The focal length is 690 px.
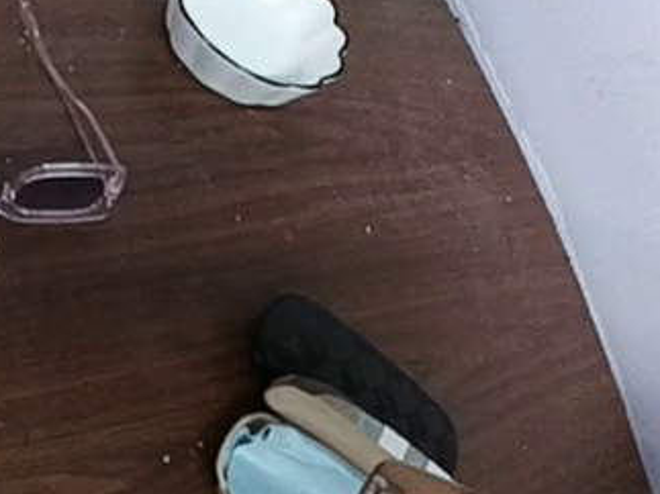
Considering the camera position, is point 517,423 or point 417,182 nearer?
point 517,423

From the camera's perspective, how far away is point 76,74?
414 millimetres

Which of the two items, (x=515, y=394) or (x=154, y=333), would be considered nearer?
(x=154, y=333)

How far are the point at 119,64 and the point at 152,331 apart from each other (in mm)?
188

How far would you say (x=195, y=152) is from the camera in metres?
0.441

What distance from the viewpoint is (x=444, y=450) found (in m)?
0.420

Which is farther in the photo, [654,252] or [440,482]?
[654,252]

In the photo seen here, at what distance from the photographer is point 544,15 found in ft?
2.322

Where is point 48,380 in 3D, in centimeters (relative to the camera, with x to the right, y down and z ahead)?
(-14.4, 6.6, 32.6)

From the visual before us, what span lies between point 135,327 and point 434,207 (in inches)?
11.02

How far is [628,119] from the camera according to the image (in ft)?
2.137

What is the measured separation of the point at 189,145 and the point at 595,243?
0.454m

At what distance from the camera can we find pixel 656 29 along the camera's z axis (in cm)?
61.3

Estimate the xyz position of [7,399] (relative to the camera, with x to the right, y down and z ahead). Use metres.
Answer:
(-0.161, 0.073, 0.310)

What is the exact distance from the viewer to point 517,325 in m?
0.560

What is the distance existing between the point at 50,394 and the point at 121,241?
10.1 cm

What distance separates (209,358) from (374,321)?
131 mm

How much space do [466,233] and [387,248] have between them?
3.81 inches

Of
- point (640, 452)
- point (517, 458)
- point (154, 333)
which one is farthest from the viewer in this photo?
point (640, 452)

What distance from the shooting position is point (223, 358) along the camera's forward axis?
391mm

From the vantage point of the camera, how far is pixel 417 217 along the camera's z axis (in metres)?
0.539

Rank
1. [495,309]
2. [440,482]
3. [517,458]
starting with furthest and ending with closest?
[495,309] → [517,458] → [440,482]

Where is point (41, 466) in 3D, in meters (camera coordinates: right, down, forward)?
(-0.142, 0.106, 0.305)
